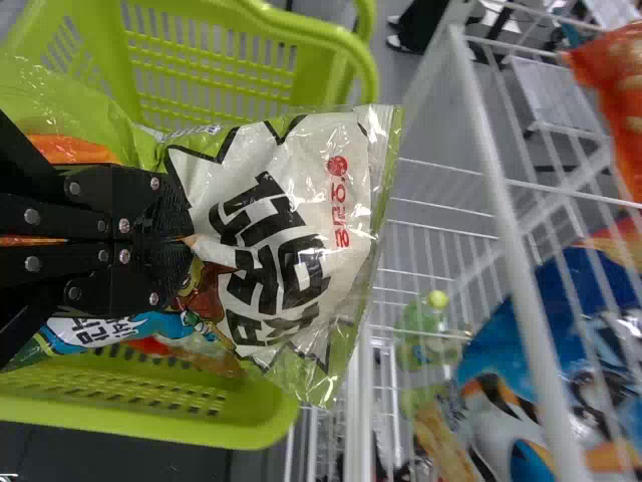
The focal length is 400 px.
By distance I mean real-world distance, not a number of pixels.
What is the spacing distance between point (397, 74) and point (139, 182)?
2.06 m

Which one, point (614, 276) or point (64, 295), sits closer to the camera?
point (64, 295)

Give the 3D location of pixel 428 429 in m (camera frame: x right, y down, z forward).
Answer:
(0.102, 0.189, 0.389)

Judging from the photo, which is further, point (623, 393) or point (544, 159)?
point (544, 159)

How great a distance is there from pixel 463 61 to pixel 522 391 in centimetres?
26.3

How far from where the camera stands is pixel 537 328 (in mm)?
186

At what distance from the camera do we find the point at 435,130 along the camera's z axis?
5.975 feet

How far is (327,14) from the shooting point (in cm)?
208.5

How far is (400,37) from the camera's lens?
6.741 feet

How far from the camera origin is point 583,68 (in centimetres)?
32.5

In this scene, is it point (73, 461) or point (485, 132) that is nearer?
point (485, 132)

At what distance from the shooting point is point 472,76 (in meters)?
0.30

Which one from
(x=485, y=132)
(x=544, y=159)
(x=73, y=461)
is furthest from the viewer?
(x=544, y=159)

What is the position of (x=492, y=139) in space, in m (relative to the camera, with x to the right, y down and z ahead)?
(0.108, -0.065, 0.256)

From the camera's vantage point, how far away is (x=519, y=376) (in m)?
0.31

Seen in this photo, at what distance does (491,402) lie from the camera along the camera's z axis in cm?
32.7

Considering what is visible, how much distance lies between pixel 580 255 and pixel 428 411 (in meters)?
0.21

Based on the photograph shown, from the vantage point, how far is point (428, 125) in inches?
72.14

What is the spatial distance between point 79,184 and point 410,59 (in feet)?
7.21

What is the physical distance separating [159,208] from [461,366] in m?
0.34

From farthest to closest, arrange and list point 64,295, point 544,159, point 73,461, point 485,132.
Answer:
point 544,159, point 73,461, point 485,132, point 64,295

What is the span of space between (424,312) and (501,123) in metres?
1.65

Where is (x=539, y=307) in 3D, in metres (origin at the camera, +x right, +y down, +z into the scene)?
(0.105, 0.034, 0.193)
